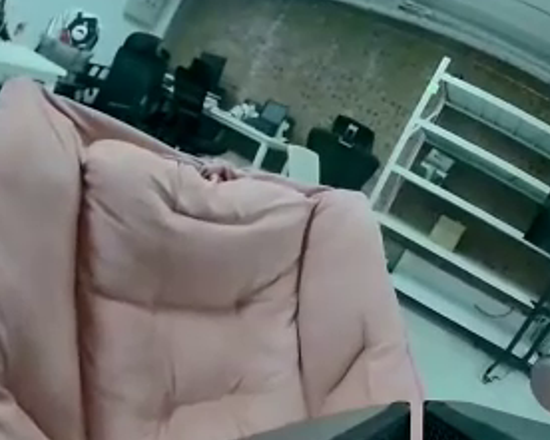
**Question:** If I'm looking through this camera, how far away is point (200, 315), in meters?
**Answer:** Close to 0.476 meters.

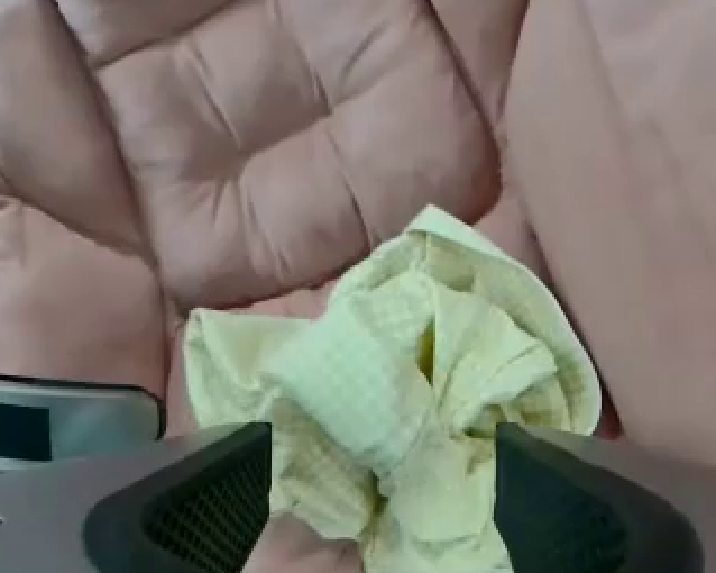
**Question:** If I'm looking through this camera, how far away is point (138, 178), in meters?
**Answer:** Close to 0.304 meters.

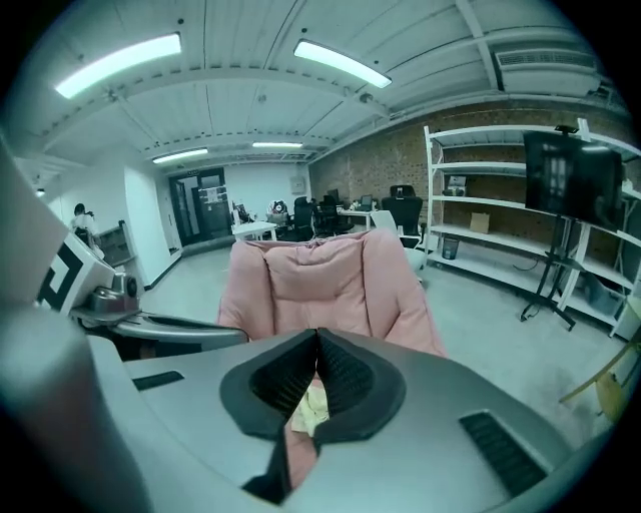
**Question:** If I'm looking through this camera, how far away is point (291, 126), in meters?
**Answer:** Close to 2.881 meters.

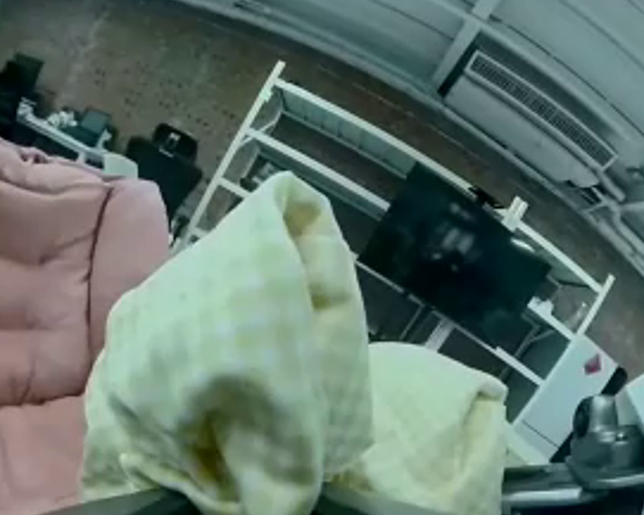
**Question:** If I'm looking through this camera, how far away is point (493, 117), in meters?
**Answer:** Close to 2.899 meters.

